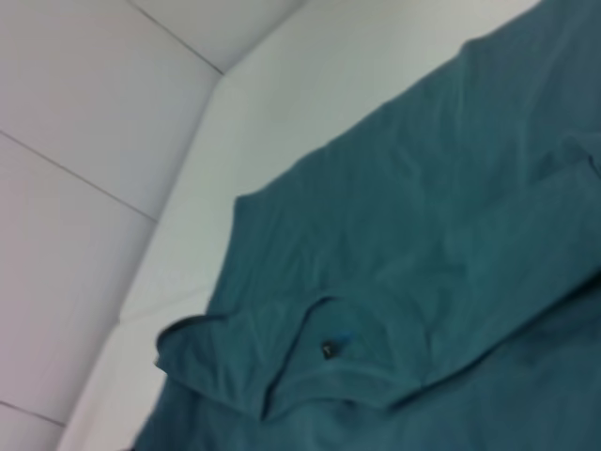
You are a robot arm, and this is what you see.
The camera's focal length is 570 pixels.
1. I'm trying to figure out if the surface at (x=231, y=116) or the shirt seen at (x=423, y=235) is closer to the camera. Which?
the shirt seen at (x=423, y=235)
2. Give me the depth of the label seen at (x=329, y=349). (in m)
0.47 m
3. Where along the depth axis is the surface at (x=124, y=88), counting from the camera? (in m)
1.11 m
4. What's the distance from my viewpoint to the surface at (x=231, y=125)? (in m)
1.03 m
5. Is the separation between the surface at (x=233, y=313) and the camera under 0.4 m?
nope
